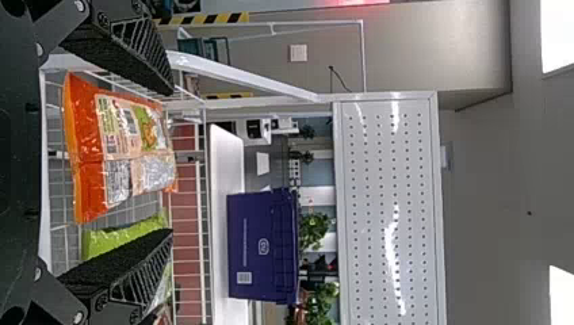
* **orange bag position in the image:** <115, 153>
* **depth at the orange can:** Not visible.
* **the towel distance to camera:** Not found.
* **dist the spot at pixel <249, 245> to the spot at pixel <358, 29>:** 172cm.
